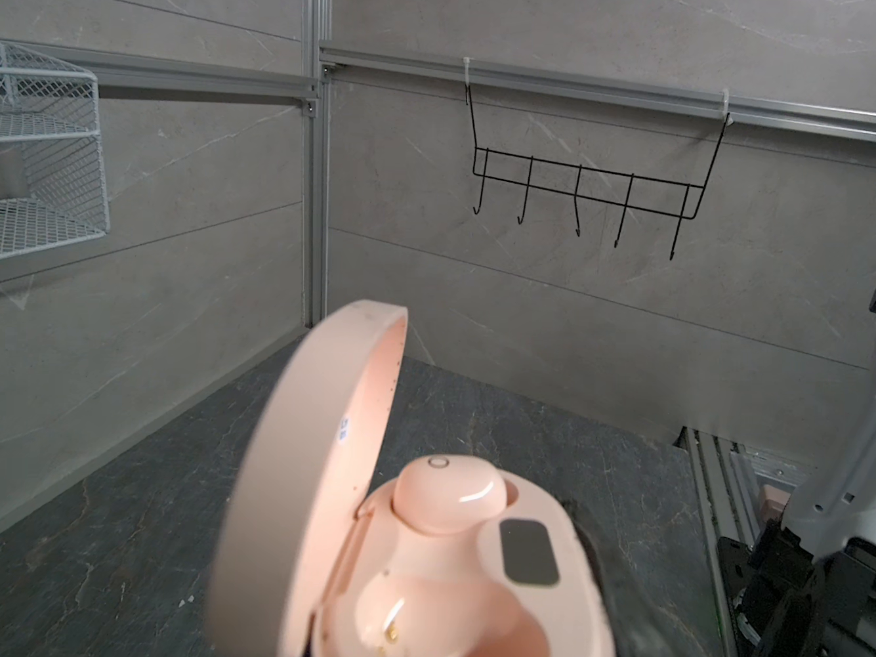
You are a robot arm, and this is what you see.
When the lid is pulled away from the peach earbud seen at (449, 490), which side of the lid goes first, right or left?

left

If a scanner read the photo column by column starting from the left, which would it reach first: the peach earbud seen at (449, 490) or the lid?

the lid

